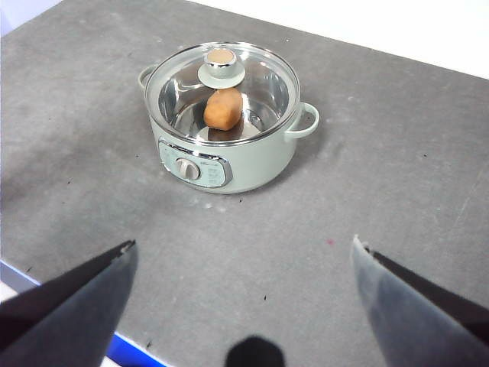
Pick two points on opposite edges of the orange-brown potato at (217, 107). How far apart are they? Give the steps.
Actual span ≈ 6.2 cm
Endpoints: (205, 105), (241, 111)
Span in the image = √((241 - 205)² + (111 - 105)²) = 36 px
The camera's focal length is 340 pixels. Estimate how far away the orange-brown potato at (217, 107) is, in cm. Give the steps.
Depth = focal length × actual span / span in the image = 340 × 6.2 / 36 = 58.6 cm
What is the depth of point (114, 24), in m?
0.88
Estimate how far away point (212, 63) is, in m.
0.50
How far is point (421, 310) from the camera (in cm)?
9.2
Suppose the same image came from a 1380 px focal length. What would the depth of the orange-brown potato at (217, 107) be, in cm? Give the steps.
Depth = focal length × actual span / span in the image = 1380 × 6.2 / 36 = 237.7 cm
